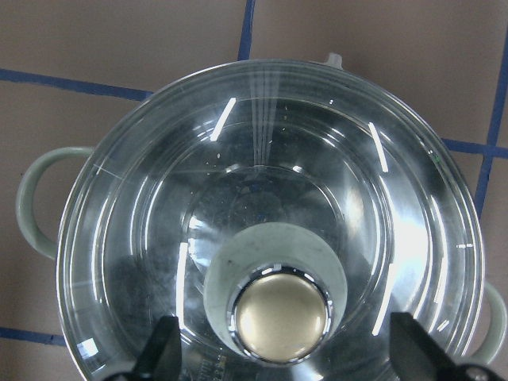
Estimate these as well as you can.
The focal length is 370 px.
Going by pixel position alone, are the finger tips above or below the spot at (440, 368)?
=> above
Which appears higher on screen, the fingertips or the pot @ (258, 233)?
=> the pot @ (258, 233)
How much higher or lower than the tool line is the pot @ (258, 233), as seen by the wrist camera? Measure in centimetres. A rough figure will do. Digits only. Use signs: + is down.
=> -4
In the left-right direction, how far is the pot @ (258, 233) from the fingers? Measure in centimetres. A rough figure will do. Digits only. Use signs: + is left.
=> 1
